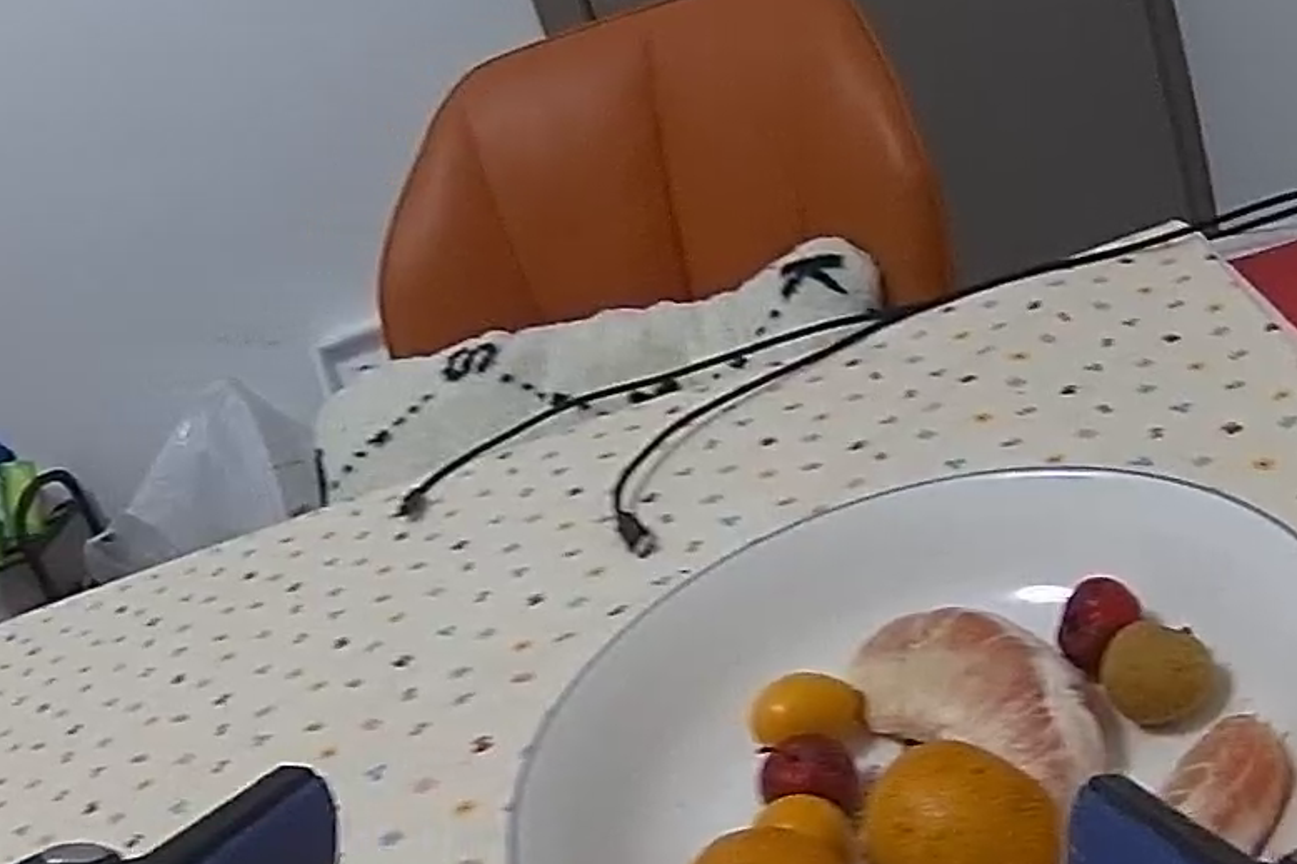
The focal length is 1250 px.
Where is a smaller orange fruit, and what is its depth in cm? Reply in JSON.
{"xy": [804, 706], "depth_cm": 32.2}
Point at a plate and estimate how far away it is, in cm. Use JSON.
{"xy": [637, 766], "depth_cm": 32.9}
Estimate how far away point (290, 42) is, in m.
1.668
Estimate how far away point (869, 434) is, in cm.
50.7
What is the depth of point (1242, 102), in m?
1.536
